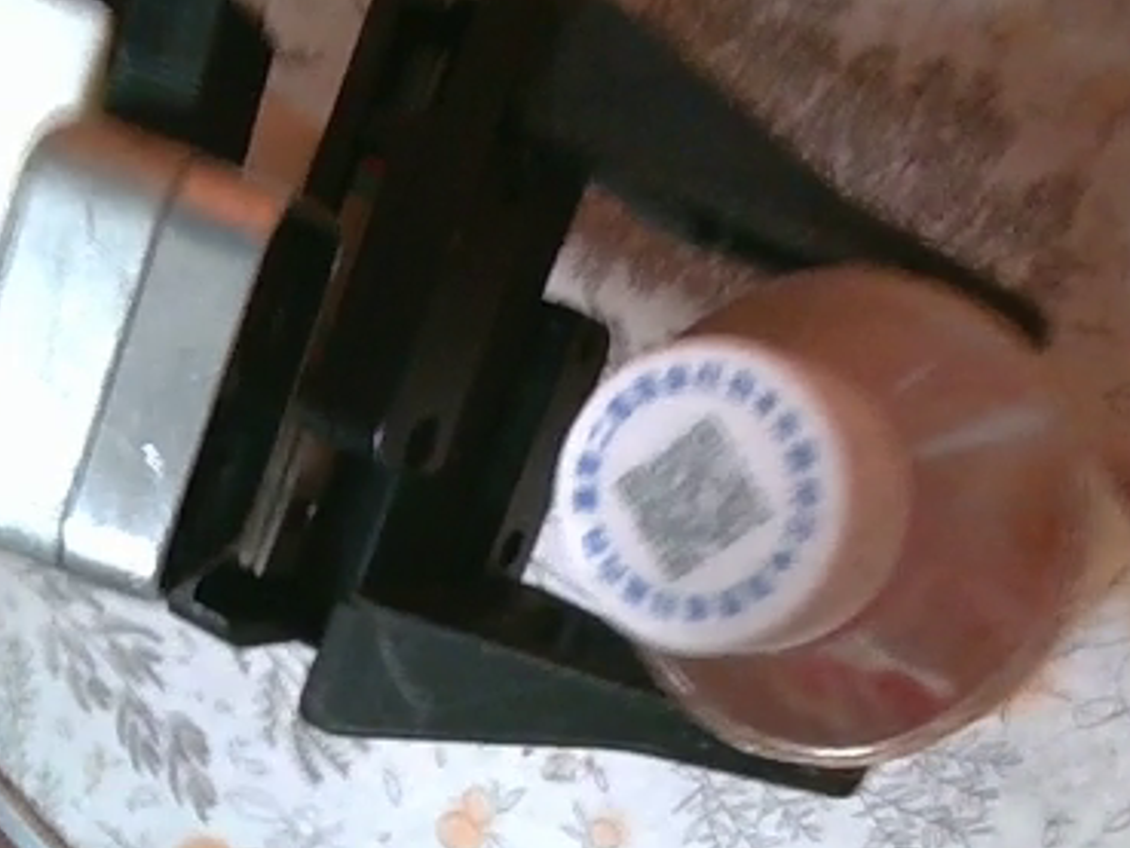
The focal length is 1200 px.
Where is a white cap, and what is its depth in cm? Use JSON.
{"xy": [727, 482], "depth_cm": 10.8}
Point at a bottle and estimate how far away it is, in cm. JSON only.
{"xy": [822, 500], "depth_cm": 10.5}
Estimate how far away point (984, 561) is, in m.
0.139
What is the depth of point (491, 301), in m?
0.175
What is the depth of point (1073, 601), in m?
0.145
